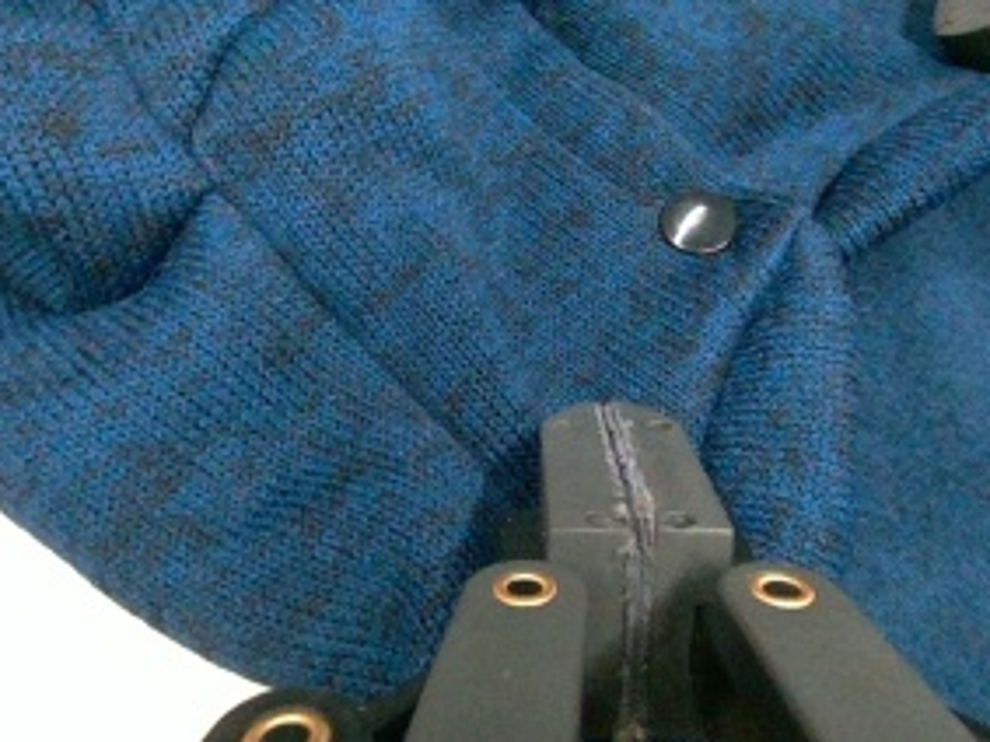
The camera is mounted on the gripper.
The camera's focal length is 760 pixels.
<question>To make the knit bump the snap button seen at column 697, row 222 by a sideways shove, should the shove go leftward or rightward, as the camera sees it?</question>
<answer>rightward</answer>
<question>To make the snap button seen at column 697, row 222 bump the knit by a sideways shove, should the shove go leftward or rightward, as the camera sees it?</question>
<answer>leftward</answer>
